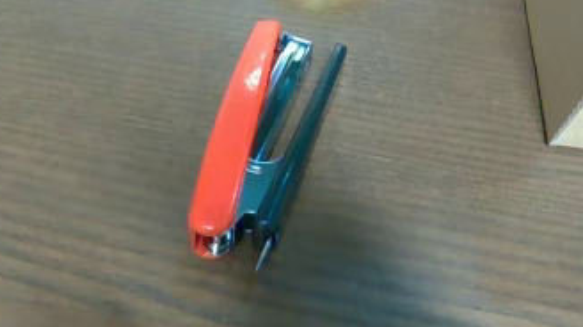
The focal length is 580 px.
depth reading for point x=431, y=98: 24.9 centimeters
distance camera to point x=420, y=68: 25.9 centimeters
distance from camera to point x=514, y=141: 24.1 centimeters
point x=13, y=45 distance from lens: 24.8 centimeters
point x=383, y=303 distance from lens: 19.7 centimeters
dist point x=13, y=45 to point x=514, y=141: 21.7 centimeters
